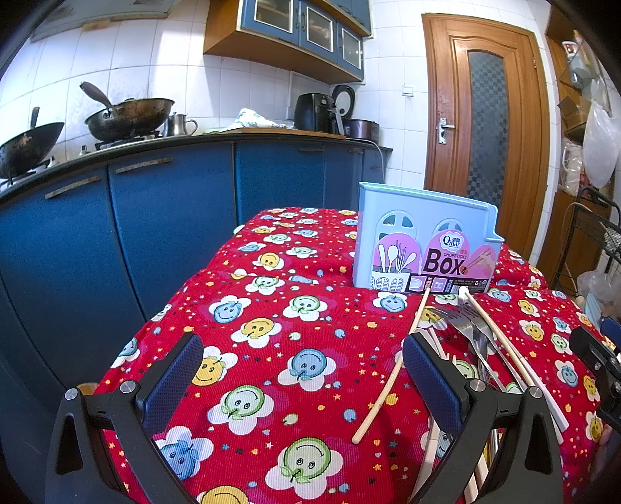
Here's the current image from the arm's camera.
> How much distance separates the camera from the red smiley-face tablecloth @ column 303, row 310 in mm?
219 mm
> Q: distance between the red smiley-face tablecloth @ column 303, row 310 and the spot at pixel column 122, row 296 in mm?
565 mm
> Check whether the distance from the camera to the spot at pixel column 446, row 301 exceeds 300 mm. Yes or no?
no
